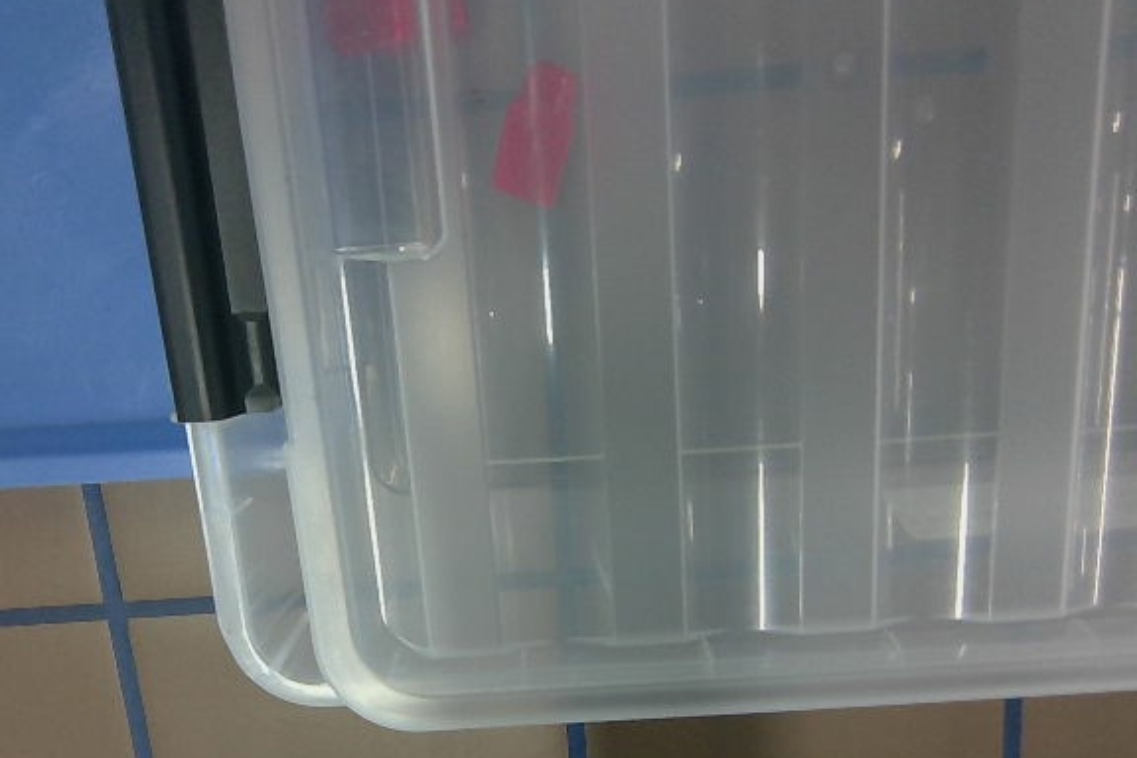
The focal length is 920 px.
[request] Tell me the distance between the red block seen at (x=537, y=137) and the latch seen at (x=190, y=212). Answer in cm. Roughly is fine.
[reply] I get 10 cm.
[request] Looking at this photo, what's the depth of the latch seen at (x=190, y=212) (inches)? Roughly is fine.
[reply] Approximately 10 in.
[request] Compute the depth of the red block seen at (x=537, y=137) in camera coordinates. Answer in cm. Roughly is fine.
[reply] Looks like 27 cm.
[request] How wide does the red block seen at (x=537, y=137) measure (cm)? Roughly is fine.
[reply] Around 2 cm across.
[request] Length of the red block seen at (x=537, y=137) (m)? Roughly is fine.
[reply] Best guess, 0.04 m.
